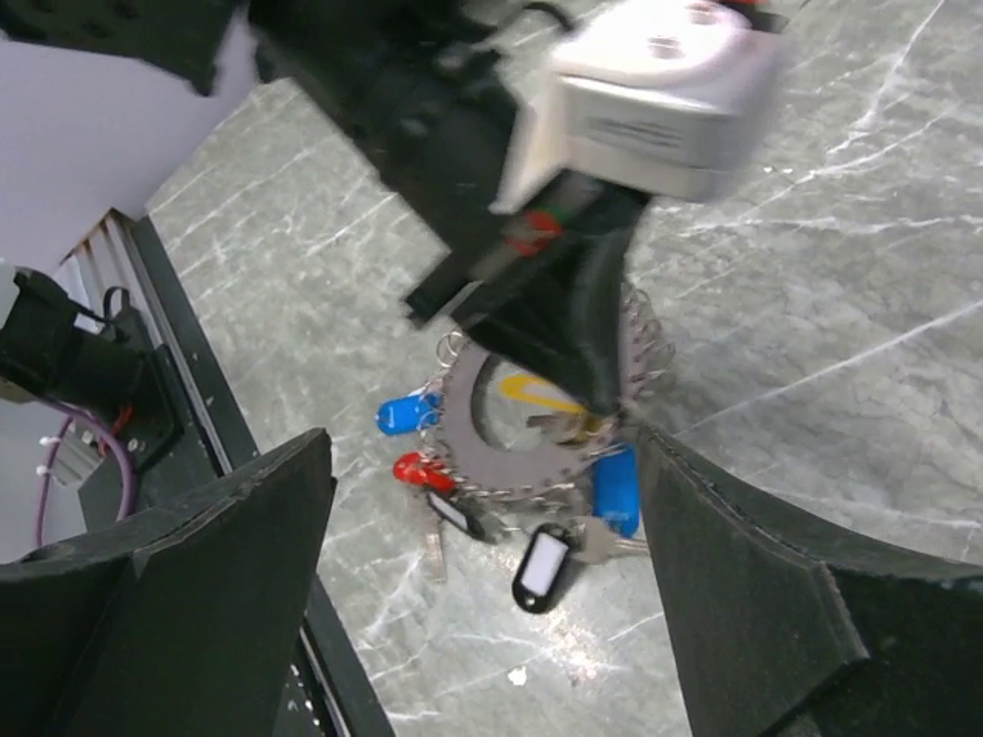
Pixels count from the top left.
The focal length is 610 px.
Going sideways, which direction moves the gripper toward the red key: right or left? -> Left
Hey, can you tell me whether the gripper is to the left of the white label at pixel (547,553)? Answer yes or no. -> Yes
